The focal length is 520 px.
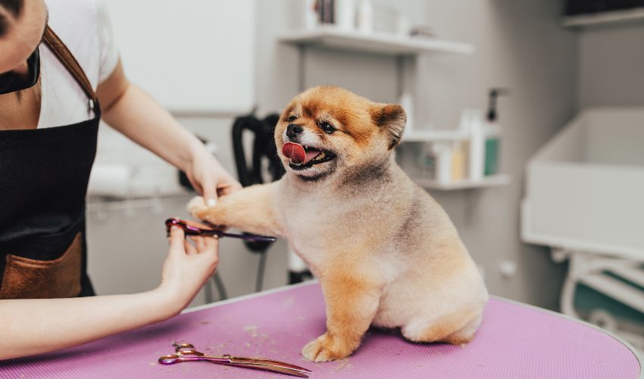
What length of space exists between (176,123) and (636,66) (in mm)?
2864

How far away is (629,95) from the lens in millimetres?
2973

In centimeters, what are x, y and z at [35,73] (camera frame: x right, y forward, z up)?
(-35, 64, 14)

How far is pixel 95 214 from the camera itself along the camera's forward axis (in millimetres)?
1478

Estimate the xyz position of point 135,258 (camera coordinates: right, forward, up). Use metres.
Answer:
(-0.57, 1.58, -0.21)

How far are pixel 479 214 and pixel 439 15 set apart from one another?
993 millimetres

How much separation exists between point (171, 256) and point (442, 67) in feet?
6.25

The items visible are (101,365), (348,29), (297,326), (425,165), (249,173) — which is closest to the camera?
(101,365)

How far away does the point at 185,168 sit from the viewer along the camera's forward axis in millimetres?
1011

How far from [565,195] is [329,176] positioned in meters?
2.19

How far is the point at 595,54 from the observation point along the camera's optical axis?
10.2 feet

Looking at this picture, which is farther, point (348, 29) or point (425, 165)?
point (425, 165)

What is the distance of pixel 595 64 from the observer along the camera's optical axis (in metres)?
3.12

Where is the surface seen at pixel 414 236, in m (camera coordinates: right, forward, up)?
(0.13, 0.75, -0.07)

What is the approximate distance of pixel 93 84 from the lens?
865 millimetres

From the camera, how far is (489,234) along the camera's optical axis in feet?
8.86

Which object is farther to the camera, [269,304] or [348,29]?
[348,29]

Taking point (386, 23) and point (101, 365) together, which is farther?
point (386, 23)

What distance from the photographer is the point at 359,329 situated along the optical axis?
74cm

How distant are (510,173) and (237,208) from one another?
2.25 m

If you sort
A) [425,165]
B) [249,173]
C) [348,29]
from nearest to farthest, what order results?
[249,173], [348,29], [425,165]

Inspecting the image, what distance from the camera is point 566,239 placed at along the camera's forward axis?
2535 mm

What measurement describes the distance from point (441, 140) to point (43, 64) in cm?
172
